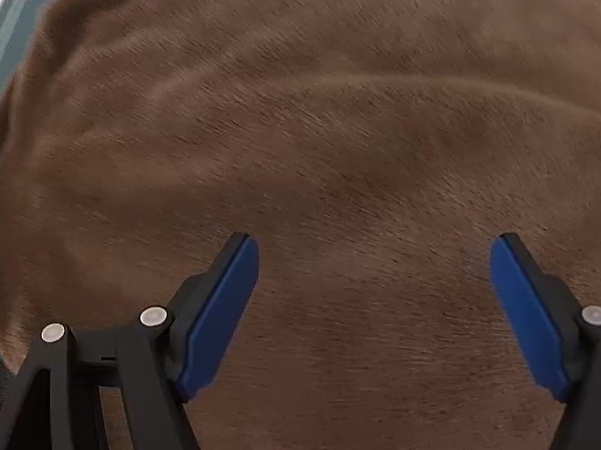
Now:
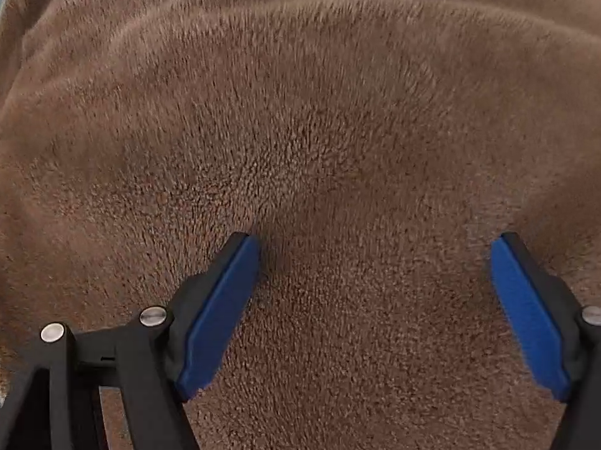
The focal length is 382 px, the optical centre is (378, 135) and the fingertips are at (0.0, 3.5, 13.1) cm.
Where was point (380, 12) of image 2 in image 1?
[395, 93]
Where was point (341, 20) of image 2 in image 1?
[362, 100]
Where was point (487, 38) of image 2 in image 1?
[484, 115]
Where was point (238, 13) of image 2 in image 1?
[272, 87]
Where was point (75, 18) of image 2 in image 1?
[107, 70]
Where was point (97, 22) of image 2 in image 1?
[131, 78]
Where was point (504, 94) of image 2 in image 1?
[496, 162]
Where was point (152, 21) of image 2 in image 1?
[189, 84]
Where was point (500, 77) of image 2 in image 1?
[494, 147]
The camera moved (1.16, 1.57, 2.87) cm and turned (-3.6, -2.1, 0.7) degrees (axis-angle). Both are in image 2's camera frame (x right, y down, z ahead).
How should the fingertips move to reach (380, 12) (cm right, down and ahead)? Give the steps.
Same point in image 1: (395, 93)
Lens distortion: too large to triangulate
Depth ≈ 13.9 cm
Right of the camera ≈ 0.1 cm
Down from the camera ≈ -4.7 cm
From the fingertips = (right, down, depth) − fingertips = (0.1, -4.7, 13.9) − (0.0, 3.5, 13.1) = (0.1, -8.2, 0.8) cm
Between the fingers? no
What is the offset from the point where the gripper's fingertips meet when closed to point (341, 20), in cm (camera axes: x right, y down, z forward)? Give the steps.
Same point in image 1: (362, 100)
Lens distortion: small
With the camera's turn undone = (362, 100) rotated by (3.6, 2.1, -0.7) degrees = (375, 76)
Parallax in y = 76 − 20 = 56 px
Pixels from centre = 76 − 135 = -59 px
Depth = (focal length × move down − pixels from centre × move ahead) ÷ parallax = (382 × 1.57 − (-59) × 2.87) ÷ 56 = (599.74 − (-169.33)) ÷ 56 = 769.07 ÷ 56 = 13.7 cm
Right of the camera ≈ -1.4 cm
Down from the camera ≈ -4.3 cm
From the fingertips = (right, down, depth) − fingertips = (-1.4, -4.3, 13.7) − (0.0, 3.5, 13.1) = (-1.4, -7.8, 0.6) cm
Between the fingers? no
